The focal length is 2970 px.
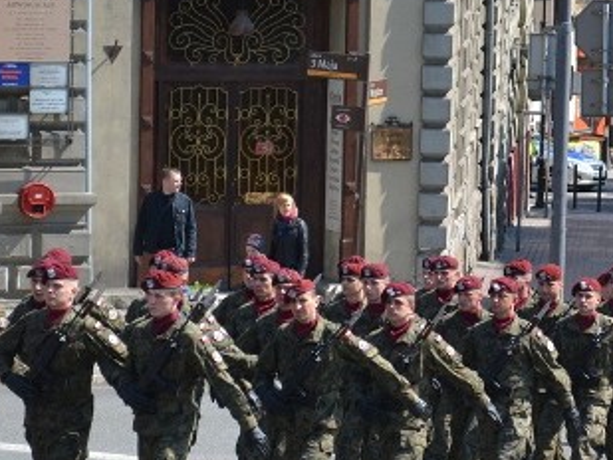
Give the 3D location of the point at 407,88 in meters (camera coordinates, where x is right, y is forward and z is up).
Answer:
(1.09, 32.02, 1.53)

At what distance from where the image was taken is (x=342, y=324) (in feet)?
64.2

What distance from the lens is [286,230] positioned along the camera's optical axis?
28.5 m

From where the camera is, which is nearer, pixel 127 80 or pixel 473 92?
pixel 127 80

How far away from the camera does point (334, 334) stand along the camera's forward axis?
18565 millimetres

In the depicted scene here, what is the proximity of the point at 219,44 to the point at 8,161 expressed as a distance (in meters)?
2.77

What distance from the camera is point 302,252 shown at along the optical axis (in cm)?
2860

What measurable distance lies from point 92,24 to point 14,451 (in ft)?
29.6

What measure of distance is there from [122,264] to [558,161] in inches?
265

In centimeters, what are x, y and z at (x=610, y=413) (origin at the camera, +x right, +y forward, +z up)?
(218, 2129, -132)

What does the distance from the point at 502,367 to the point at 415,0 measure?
12383 millimetres

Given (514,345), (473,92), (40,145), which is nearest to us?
(514,345)

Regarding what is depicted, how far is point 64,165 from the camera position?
30.8 m

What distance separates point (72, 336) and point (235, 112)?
14618 millimetres

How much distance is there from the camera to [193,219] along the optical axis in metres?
30.3

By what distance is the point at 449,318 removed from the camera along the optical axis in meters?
20.5

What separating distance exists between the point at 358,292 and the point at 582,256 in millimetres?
19994

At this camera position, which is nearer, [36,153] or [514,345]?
[514,345]

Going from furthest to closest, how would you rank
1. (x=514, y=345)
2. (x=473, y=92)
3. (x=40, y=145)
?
(x=473, y=92) → (x=40, y=145) → (x=514, y=345)

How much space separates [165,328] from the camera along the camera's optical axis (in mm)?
17444

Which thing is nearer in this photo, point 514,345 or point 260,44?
point 514,345

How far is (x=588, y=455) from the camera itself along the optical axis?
66.2 feet

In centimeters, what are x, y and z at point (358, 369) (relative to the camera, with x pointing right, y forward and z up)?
(32, 1870, -88)
